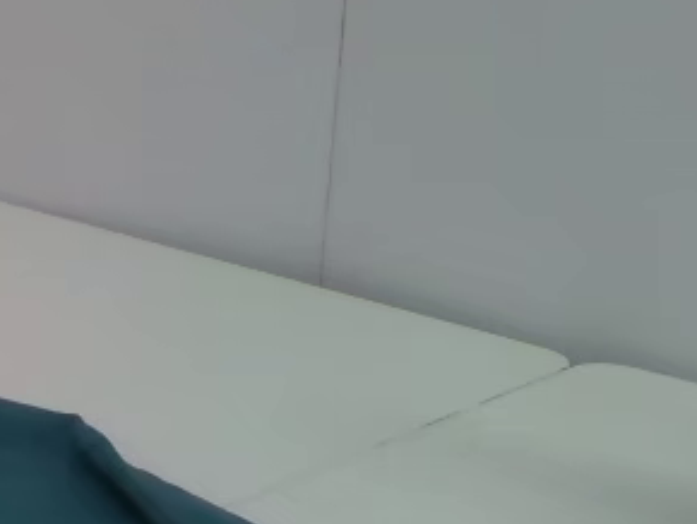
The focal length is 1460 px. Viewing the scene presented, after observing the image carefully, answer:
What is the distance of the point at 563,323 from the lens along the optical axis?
2.903 feet

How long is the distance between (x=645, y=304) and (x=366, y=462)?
276 mm

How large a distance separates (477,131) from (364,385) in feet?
0.702

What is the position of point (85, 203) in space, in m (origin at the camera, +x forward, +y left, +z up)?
(1.073, 0.189, 0.042)

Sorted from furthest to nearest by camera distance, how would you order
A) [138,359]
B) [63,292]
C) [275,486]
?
[63,292] → [138,359] → [275,486]

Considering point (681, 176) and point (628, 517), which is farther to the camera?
point (681, 176)

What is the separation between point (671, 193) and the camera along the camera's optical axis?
838 mm

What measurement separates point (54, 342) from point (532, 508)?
0.958 ft

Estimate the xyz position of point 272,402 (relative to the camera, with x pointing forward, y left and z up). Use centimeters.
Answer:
(71.6, 3.7, -6.9)

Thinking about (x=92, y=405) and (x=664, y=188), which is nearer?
(x=92, y=405)

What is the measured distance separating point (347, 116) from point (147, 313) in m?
0.194

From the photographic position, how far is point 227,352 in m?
0.792

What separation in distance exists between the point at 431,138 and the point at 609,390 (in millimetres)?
212

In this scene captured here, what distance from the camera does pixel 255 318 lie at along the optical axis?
870mm

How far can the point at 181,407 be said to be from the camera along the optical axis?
0.693m

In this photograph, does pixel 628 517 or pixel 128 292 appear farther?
pixel 128 292

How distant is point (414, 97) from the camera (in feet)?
3.013

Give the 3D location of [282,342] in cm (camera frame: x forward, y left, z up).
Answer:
(82.5, 3.7, -4.5)

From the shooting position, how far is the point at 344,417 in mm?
706

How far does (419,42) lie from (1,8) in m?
0.340

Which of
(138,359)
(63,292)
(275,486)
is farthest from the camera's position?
(63,292)

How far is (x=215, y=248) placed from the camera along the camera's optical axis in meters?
1.018

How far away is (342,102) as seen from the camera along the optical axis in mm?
948
